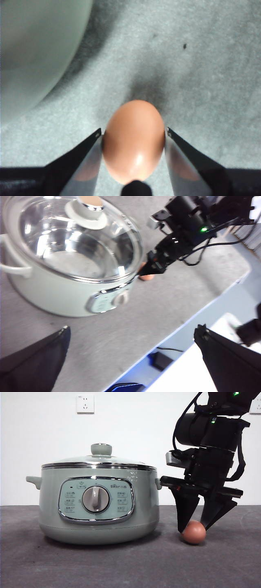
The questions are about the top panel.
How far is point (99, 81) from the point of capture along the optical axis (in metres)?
0.154

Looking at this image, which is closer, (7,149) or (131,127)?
(131,127)

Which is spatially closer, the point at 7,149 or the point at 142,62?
the point at 142,62

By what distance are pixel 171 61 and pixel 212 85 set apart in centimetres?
3.7

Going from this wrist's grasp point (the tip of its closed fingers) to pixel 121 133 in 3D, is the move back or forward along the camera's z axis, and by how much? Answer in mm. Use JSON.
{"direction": "back", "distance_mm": 21}

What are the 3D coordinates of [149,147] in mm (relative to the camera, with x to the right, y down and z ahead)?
(10, 30, 111)

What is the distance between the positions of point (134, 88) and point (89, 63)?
43 mm

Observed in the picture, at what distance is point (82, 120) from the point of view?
0.523 ft

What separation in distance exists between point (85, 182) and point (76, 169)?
1.7 centimetres

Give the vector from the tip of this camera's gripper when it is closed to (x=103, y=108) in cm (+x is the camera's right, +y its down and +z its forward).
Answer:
(-2.6, -1.6, 2.2)

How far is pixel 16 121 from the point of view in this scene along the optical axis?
168 mm

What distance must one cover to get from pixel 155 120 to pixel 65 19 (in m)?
0.086

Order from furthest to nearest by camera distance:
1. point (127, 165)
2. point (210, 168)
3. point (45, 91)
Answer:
point (45, 91), point (127, 165), point (210, 168)

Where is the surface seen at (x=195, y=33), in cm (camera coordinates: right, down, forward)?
(4.7, -4.9, 14.1)

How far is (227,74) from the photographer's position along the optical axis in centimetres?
14.1

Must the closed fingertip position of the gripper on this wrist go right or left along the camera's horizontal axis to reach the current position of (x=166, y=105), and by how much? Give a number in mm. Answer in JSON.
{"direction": "right", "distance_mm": 26}

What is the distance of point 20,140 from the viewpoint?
0.169 m

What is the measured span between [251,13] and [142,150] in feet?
0.413

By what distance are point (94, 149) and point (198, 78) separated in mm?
94

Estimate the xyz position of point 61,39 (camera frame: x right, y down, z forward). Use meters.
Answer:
(-0.046, -0.037, 0.118)

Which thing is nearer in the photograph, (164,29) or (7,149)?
(164,29)

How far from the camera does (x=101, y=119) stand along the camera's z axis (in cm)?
15.7

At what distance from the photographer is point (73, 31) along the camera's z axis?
0.388 ft

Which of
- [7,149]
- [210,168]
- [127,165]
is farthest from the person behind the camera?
[7,149]

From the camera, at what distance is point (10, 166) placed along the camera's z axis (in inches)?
6.79

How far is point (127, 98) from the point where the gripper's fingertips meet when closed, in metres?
0.032

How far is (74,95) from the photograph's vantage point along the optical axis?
158 mm
